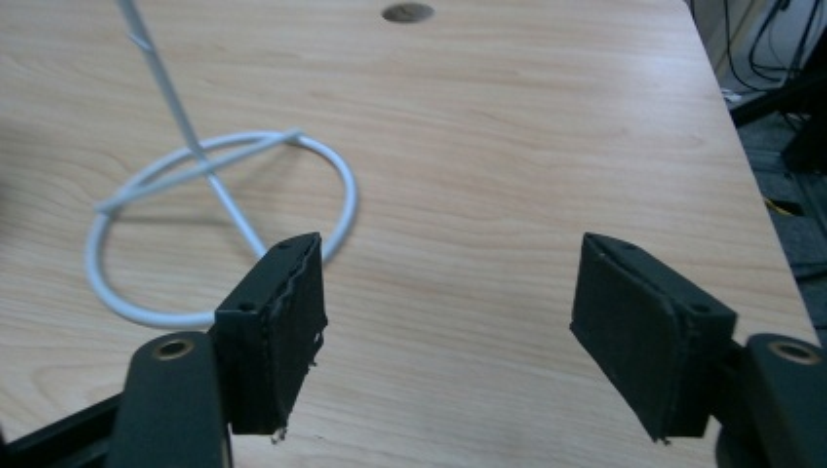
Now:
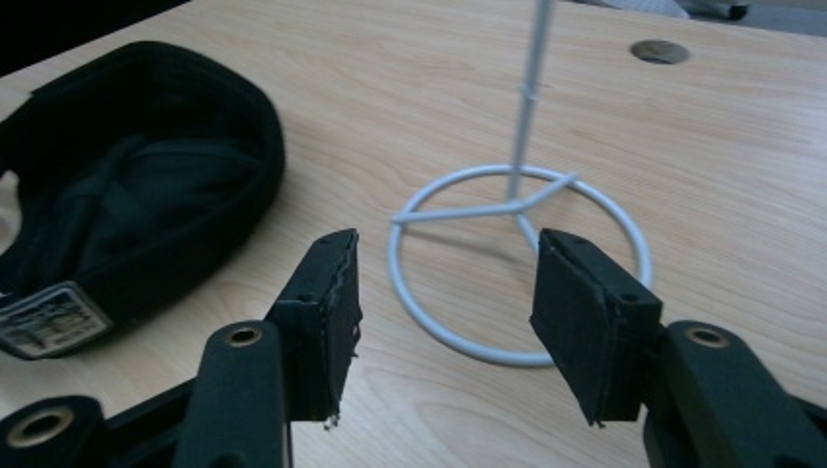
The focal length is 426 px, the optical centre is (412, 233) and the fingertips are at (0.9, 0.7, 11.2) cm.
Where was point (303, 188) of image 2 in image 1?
[4, 196]
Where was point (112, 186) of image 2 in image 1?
out of view
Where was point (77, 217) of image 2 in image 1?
out of view
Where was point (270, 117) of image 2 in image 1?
out of view
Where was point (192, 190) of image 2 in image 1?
out of view
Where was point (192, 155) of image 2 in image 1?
out of view
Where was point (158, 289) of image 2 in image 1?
out of view
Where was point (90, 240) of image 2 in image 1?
out of view
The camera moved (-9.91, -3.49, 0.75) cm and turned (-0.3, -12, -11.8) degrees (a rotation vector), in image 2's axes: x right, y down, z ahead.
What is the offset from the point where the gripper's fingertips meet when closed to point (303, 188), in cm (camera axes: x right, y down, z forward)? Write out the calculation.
Same point in image 1: (4, 196)
Lens distortion: small
Without the rotation = (4, 196) rotated by (0.3, 12, 11.8) degrees = (161, 137)
Disparity in x = 161 − 303 = -142 px
Pixels from centre = 161 − 412 = -251 px
Depth = (focal length × move right − pixels from centre × move ahead) ÷ disparity = (426 × (-9.91) − (-251) × 0.75) ÷ (-142) = (-4221.66 − (-188.25)) ÷ (-142) = -4033.41 ÷ (-142) = 28.4 cm
Right of the camera = (x − centre x) × depth ÷ focal length = (303 − 412) × 28.4 ÷ 426 = -7.3 cm
Down from the camera = (y − centre y) × depth ÷ focal length = (188 − 233) × 28.4 ÷ 426 = -3.0 cm
From the fingertips = (right, down, depth) − fingertips = (-7.3, -3.0, 28.4) − (0.9, 0.7, 11.2) = (-8.2, -3.7, 17.2) cm
Would the fingertips close on that exact spot? no
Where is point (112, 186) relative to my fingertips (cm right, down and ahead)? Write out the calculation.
Same point in image 1: out of view, so can't triangulate
Estimated depth ≈ 23.9 cm
Right of the camera ≈ -17.1 cm
Down from the camera ≈ -2.7 cm
From the fingertips = (right, down, depth) − fingertips = (-17.1, -2.7, 23.9) − (0.9, 0.7, 11.2) = (-18.0, -3.4, 12.7) cm
Would the fingertips close on that exact spot? no
